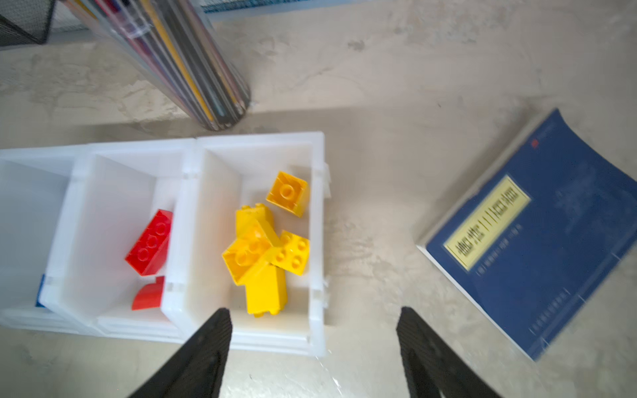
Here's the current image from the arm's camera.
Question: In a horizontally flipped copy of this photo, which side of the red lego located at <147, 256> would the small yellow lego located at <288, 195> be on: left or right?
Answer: left

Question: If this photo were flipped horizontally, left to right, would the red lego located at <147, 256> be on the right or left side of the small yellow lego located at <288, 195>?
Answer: right

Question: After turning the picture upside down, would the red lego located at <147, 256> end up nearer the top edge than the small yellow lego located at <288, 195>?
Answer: yes

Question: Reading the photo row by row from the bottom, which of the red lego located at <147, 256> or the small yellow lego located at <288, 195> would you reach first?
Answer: the red lego

